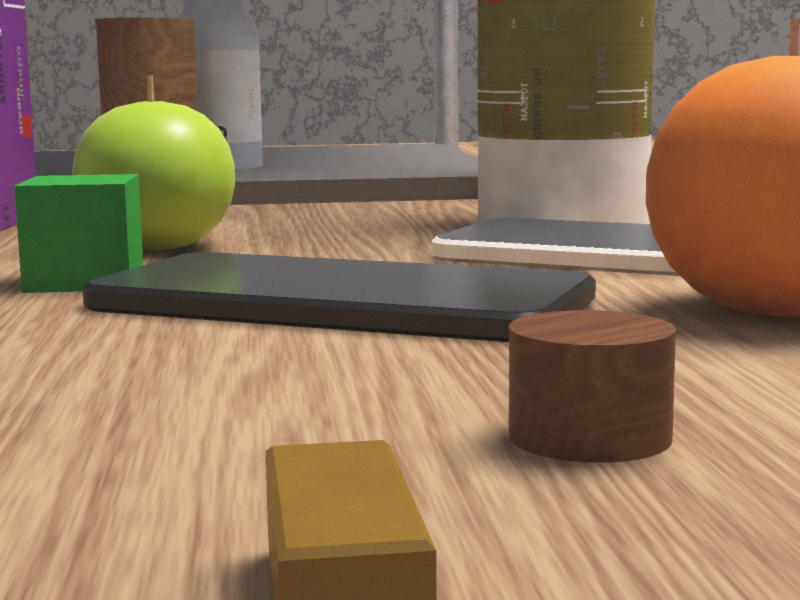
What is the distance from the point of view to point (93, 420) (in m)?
0.26

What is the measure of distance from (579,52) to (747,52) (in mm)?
3320

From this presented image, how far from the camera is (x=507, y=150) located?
0.53 metres

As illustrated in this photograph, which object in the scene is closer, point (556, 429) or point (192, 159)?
point (556, 429)

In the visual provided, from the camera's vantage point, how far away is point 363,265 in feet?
1.33

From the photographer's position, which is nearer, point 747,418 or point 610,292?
point 747,418

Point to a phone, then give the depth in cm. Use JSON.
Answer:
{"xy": [341, 293], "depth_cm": 35.8}

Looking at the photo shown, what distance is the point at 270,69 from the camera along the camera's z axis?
13.903ft

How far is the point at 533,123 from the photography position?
51.8 cm

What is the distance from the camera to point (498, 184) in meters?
0.54

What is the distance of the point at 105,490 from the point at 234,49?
1.711 ft

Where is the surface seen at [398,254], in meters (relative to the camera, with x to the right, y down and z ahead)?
(-0.001, -0.017, 0.481)

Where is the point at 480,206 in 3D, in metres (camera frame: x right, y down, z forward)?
(0.036, -0.041, 0.552)

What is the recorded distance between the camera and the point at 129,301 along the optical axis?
371 mm

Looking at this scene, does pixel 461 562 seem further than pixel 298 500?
Yes

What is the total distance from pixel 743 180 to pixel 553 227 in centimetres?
16.8

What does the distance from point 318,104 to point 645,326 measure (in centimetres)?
401.7

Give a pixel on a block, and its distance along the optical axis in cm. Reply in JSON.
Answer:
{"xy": [345, 525], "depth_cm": 15.5}

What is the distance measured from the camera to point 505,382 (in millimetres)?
290
